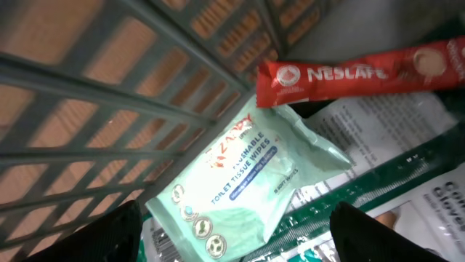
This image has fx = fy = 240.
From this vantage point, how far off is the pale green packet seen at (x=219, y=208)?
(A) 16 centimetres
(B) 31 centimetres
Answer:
(A) 16 centimetres
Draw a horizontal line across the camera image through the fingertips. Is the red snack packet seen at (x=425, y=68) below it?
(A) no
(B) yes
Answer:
(A) no
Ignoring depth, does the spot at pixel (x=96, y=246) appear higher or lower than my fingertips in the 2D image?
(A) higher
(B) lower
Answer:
(B) lower
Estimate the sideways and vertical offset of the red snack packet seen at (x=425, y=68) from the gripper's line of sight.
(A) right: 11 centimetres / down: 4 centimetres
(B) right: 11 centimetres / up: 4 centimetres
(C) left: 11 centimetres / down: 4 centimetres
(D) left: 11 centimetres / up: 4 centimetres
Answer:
(B) right: 11 centimetres / up: 4 centimetres
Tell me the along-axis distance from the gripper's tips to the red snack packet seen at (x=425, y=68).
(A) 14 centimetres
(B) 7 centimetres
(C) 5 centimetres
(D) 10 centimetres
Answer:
(B) 7 centimetres
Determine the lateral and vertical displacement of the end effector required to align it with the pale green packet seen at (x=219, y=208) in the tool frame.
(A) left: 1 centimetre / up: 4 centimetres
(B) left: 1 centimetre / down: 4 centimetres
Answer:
(B) left: 1 centimetre / down: 4 centimetres
